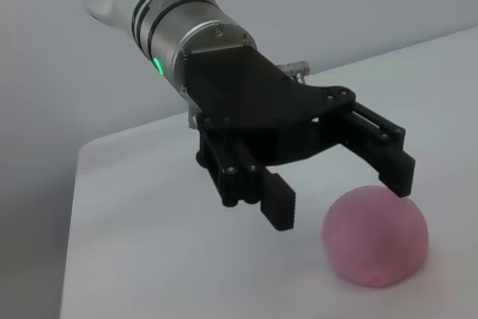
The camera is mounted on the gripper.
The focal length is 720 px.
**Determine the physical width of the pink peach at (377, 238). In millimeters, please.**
68mm

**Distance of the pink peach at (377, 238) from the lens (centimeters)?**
44.8cm

